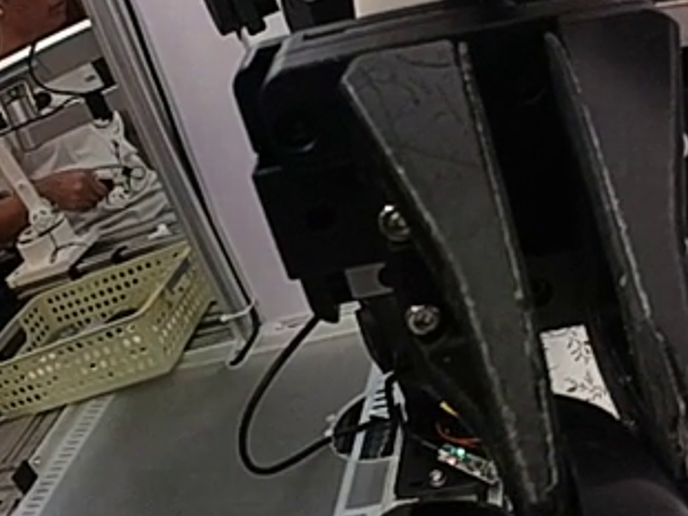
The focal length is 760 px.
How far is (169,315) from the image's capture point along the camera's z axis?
86.6 cm

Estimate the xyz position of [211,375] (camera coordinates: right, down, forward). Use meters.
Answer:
(-0.145, 0.126, 0.808)

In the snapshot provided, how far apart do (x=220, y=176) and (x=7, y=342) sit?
1.408 feet

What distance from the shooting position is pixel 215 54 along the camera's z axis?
71.7 cm

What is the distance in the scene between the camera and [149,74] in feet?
2.39

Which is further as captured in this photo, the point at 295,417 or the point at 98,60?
the point at 98,60

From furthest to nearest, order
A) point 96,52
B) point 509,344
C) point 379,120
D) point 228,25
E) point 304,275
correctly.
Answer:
point 96,52 > point 228,25 > point 304,275 > point 379,120 > point 509,344

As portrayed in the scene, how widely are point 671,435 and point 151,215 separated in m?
1.39

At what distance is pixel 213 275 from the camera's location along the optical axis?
82.2 centimetres

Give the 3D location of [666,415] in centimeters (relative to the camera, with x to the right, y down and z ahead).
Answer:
(4.1, 2.0, 8.9)

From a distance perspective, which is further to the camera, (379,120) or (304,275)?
(304,275)

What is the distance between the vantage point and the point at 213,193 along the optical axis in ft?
2.59

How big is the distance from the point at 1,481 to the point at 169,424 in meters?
0.20

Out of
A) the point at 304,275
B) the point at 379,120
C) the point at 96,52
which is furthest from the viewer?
the point at 96,52

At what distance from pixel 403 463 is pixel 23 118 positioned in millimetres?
637

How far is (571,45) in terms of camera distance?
11.3cm

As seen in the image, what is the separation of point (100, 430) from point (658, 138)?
0.79 metres

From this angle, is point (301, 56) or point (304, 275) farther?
point (304, 275)

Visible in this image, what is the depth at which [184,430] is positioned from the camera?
731 millimetres

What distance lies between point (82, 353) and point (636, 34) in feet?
2.70

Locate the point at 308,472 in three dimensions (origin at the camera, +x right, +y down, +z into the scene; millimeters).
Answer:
(-31, 175, 600)

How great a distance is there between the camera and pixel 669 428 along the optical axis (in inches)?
3.50

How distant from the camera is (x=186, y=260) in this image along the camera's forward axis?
36.90 inches
